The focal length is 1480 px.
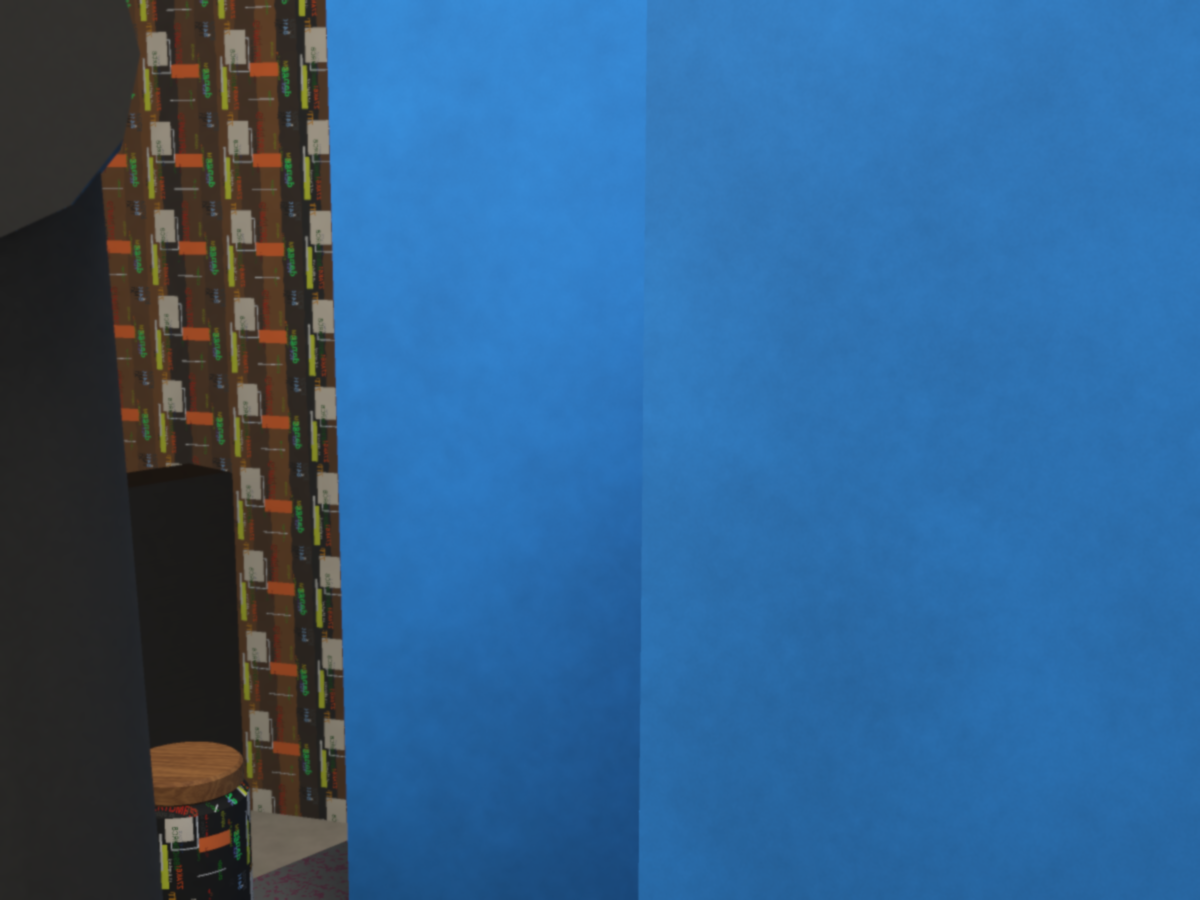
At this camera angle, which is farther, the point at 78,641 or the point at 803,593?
the point at 803,593

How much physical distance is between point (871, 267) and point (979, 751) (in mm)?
140

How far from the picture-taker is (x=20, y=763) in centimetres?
25.8

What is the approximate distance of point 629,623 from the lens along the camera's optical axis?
855 millimetres

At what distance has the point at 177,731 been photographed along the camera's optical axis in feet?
8.795

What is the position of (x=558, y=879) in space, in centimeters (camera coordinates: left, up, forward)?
(2.5, -25.8, 89.3)

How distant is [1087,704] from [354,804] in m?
0.609

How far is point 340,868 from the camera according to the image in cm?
107.7

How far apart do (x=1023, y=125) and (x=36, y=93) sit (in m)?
0.254

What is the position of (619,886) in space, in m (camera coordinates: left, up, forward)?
(-0.012, -0.260, 0.883)

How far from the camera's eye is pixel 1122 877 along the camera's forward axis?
40.3 cm

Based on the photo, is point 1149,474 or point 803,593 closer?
point 1149,474

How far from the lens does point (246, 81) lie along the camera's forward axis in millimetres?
3184

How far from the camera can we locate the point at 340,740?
3.382 metres

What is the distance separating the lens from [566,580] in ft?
2.822

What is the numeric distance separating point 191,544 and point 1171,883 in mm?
2428
